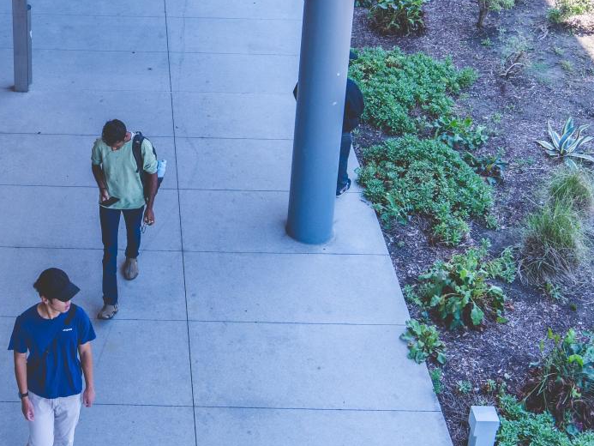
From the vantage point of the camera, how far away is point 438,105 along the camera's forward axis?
14152 mm

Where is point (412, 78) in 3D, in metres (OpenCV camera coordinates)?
(1.28, -1.62, 14.78)

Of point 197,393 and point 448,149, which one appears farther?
point 448,149

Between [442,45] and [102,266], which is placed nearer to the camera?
[102,266]

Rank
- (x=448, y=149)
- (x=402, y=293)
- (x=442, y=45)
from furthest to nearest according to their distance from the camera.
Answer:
1. (x=442, y=45)
2. (x=448, y=149)
3. (x=402, y=293)

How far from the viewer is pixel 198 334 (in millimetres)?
9648

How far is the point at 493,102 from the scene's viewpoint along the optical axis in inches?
583

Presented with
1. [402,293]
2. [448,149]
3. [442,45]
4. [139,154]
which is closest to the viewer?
[139,154]

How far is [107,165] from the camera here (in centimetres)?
898

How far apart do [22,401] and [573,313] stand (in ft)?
16.9

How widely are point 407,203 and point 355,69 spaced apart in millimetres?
3538

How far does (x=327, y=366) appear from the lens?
31.0ft

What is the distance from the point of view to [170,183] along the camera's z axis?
1201 cm

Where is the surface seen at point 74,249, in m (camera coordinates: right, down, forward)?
(-1.87, 0.22, 10.69)

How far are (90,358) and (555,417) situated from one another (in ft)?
12.3

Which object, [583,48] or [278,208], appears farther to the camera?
[583,48]

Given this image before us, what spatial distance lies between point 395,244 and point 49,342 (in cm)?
505

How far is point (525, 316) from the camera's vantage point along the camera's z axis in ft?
34.5

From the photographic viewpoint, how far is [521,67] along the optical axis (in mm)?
15651

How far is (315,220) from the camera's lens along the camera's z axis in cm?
1099

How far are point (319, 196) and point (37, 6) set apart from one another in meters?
7.40

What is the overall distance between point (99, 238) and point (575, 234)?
13.1 ft

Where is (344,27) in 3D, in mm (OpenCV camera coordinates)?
(357, -1520, 10118)
